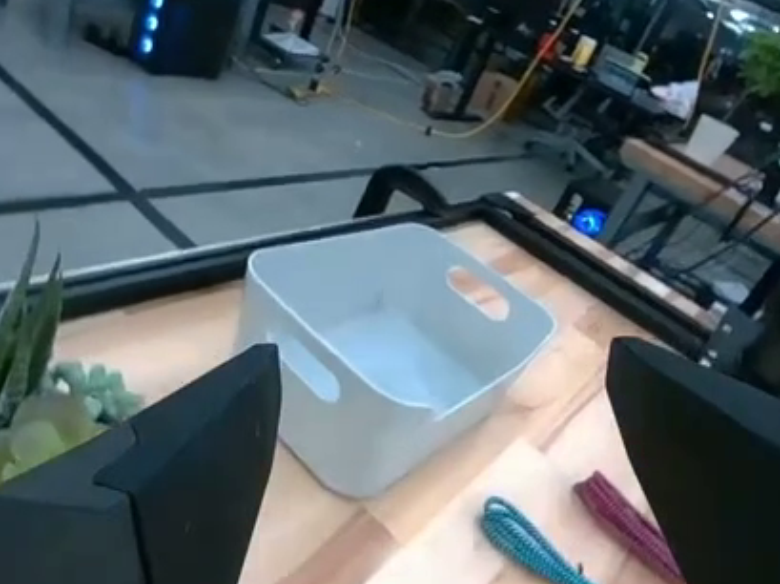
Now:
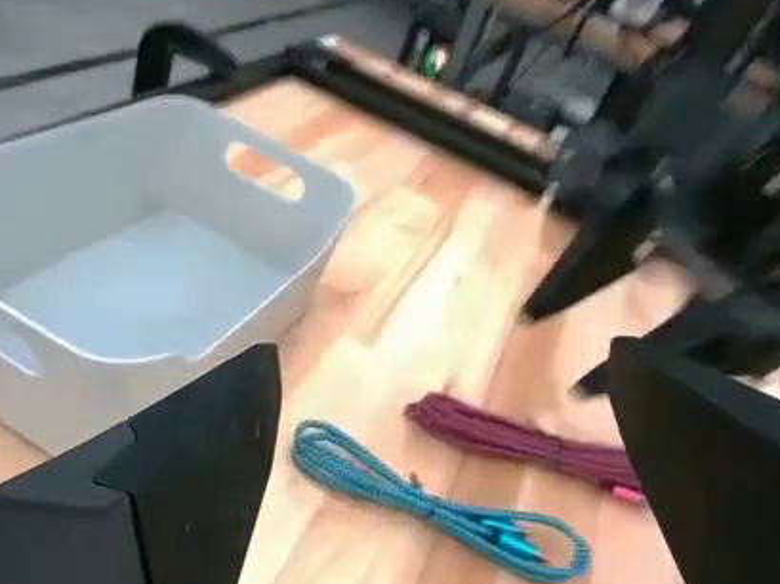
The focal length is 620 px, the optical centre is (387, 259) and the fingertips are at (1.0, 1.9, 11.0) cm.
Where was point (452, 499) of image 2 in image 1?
out of view
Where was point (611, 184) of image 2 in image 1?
[760, 363]
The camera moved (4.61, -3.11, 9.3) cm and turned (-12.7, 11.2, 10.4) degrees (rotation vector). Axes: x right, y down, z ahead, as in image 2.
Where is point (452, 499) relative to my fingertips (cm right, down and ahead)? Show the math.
Match in image 1: out of view, so can't triangulate
Depth ~ 30.7 cm
Right of the camera = (x - centre x) * depth / focal length = (452 - 387) * 30.7 / 620 = 3.2 cm
Down from the camera = (y - centre y) * depth / focal length = (499 - 259) * 30.7 / 620 = 11.9 cm
Offset = (right, down, depth) - fingertips = (3.2, 11.9, 30.7) - (1.0, 1.9, 11.0) = (2.2, 10.0, 19.7) cm
Would closing now pinch that exact spot? no
